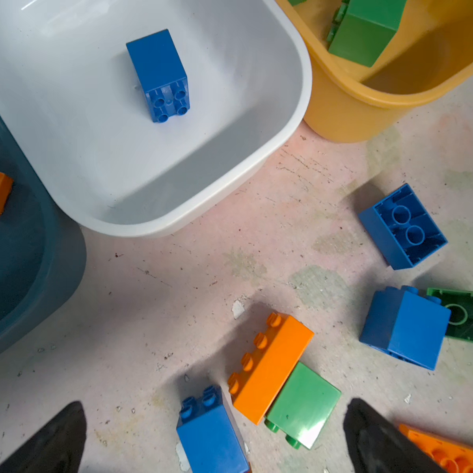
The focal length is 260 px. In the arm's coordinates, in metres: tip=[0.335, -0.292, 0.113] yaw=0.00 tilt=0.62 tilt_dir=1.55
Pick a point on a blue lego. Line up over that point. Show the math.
Blue lego: pixel (210, 434)
Spot straight below the gripper: (209, 351)
Offset right in the picture ≈ 0.001 m
Offset up in the picture ≈ -0.039 m
Picture right, in the arm's axes = (cos(yaw), sin(yaw)) = (cos(0.00), sin(0.00)) = (1.000, 0.000)
Picture up, in the arm's axes = (-sin(yaw), cos(yaw)) = (0.000, 1.000)
Move = offset right × picture right + offset up × picture up = 0.001 × (1.000, 0.000) + (-0.039) × (0.000, 1.000) = (0.001, -0.039) m
Goal = tip + move = (0.335, -0.292) + (0.001, -0.039) = (0.336, -0.331) m
Distance to move = √(0.001² + (-0.039)²) = 0.039 m
Lined up to begin with (within 0.02 m)? 0.039 ≥ 0.02, so no
